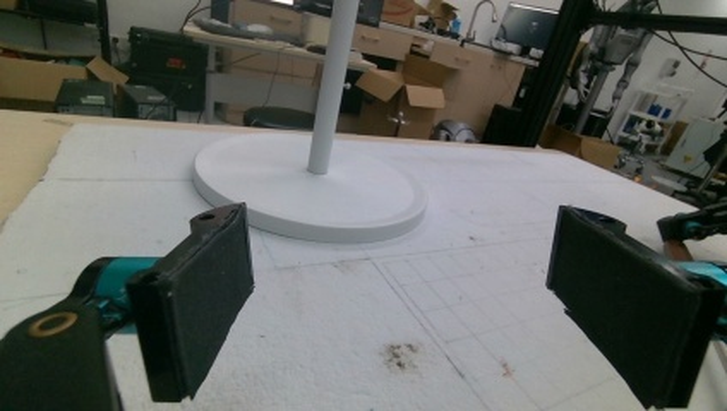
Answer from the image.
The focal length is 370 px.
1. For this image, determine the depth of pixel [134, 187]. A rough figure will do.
About 0.28 meters.
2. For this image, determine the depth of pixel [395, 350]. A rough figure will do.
About 0.19 meters.
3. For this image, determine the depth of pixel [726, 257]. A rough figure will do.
About 0.40 meters.
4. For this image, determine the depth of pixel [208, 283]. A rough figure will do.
About 0.07 meters.
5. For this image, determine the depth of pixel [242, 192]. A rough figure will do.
About 0.28 meters.
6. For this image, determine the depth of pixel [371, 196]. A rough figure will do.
About 0.33 meters.
